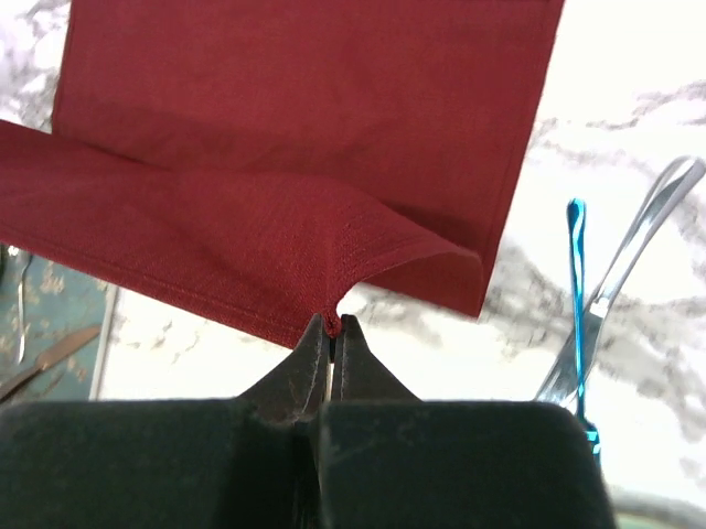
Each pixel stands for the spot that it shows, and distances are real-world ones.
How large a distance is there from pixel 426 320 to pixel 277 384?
0.272 meters

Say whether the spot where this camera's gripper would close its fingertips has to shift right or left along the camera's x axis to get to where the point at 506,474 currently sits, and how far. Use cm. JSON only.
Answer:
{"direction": "right", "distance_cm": 1.7}

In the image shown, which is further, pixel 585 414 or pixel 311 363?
pixel 585 414

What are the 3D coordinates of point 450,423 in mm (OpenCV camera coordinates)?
(7, 12, 33)

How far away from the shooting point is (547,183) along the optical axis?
309 mm

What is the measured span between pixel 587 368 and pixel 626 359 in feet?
0.084

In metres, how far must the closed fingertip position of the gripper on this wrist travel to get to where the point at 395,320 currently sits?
0.214

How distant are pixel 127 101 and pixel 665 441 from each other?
0.554m

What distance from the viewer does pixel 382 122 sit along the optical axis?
346 mm

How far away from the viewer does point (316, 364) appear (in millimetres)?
99

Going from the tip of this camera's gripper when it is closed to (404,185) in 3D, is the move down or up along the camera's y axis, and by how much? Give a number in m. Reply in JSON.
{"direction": "up", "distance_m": 0.084}

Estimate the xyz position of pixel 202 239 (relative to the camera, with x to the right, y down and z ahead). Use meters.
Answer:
(-0.083, -0.015, 0.235)

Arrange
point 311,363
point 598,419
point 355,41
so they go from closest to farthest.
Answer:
1. point 311,363
2. point 598,419
3. point 355,41

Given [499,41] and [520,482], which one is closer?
[520,482]

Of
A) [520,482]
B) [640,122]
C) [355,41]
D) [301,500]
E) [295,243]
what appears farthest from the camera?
[355,41]

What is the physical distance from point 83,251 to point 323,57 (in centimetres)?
24.0

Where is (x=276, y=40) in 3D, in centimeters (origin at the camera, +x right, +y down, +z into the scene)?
(-6.9, -19.7, 37.4)

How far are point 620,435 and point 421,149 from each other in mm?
254

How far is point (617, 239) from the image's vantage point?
0.296m

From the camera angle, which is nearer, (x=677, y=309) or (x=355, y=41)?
(x=677, y=309)

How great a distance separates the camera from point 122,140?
44.6 centimetres

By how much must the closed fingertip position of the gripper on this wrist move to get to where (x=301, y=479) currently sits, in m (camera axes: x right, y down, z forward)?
(-0.001, 0.009, -0.092)

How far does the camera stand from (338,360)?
10.3cm

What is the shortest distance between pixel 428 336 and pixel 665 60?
9.81 inches

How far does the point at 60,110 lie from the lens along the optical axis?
1.563 feet

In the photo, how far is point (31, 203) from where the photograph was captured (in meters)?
0.292

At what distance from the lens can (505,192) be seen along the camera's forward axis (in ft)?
1.046
